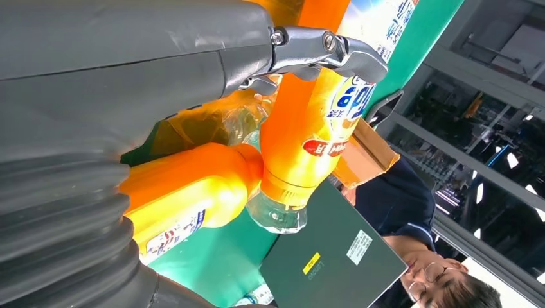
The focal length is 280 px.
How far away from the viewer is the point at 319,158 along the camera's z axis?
216 millimetres

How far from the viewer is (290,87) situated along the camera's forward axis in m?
0.189

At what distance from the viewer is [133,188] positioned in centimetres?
17.9

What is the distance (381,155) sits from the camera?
376 millimetres

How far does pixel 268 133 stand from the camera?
0.709ft

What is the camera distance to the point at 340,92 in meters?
0.181
